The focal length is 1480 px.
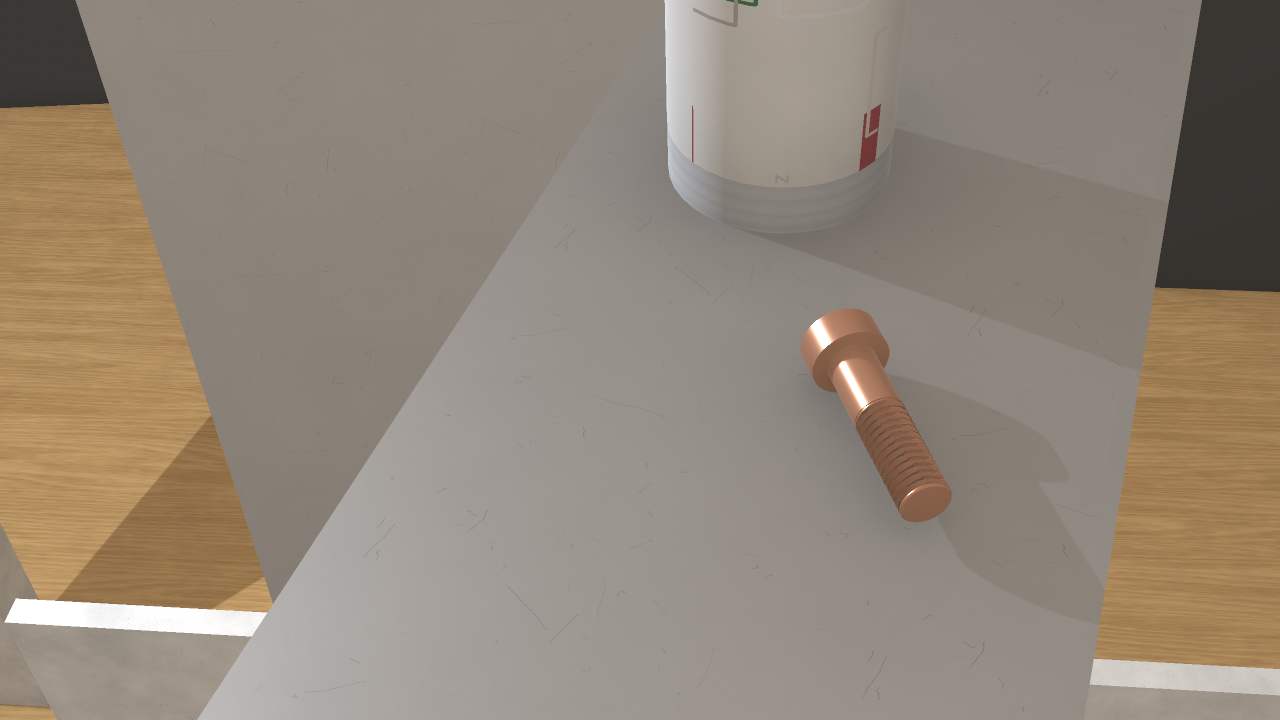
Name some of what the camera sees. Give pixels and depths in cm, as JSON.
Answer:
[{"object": "bolt", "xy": [875, 409], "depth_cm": 32.1}]

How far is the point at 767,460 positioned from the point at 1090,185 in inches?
5.30

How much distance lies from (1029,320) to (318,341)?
0.369 meters

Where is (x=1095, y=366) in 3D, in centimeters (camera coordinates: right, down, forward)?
(10.7, 0.2, 34.8)

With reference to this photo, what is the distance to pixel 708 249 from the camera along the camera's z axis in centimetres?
38.3

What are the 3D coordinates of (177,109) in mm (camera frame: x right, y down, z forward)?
(-174, -94, 557)

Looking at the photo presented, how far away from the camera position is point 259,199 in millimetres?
589

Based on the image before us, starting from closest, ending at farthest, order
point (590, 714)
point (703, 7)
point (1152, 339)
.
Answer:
point (590, 714) < point (703, 7) < point (1152, 339)

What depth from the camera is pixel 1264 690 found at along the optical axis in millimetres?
934

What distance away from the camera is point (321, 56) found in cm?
54.9

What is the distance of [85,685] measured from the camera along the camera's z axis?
3.431 ft

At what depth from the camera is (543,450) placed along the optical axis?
33.4 cm

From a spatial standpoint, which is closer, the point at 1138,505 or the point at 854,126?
the point at 854,126

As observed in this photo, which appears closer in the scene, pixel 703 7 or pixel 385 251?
pixel 703 7

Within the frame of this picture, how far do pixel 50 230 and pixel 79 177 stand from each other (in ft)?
0.512

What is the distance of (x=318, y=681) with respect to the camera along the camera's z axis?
291 mm

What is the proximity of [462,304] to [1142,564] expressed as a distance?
5.271 feet

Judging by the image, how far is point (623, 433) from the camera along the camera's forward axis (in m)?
0.337
